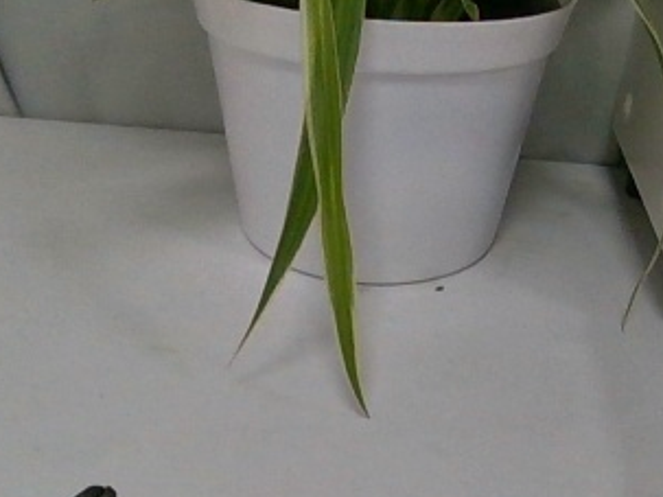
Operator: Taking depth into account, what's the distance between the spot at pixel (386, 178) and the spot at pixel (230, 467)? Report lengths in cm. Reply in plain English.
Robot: ~15.0 centimeters
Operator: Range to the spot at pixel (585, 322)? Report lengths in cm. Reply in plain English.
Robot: Roughly 41.1 centimeters.
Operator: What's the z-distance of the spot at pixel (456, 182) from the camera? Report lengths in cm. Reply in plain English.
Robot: Estimated at 40.5 centimeters.
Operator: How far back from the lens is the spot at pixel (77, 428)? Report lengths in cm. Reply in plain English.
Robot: It's roughly 33.1 centimeters from the lens.
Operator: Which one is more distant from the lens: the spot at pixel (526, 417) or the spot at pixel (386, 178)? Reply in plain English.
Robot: The spot at pixel (386, 178), I'd say.
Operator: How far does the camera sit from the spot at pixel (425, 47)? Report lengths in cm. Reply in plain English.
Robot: 35.3 centimeters from the camera.
